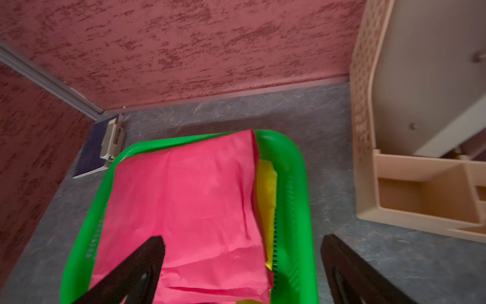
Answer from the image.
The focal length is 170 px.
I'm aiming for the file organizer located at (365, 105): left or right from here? right
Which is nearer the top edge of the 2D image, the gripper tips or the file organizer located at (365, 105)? The file organizer located at (365, 105) is closer to the top edge than the gripper tips.
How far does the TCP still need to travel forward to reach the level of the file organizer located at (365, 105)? 8 in from the fingertips.
